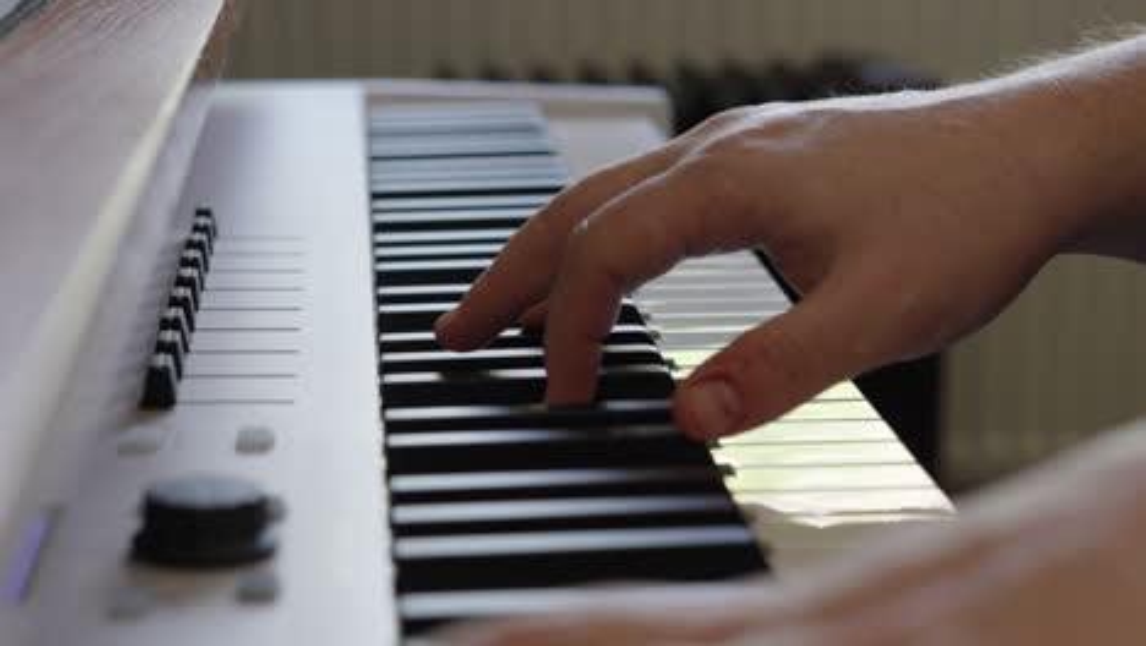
Operator: How long is the black key at 576,559 please?
[A] 0.06m [B] 0.09m
Robot: [B]
Operator: So how long's the round knob at 204,522?
[A] 0.03m [B] 0.06m
Robot: [A]
Operator: Does the black key at 576,559 surpass 0.03m in width?
[A] No [B] Yes
Robot: [A]
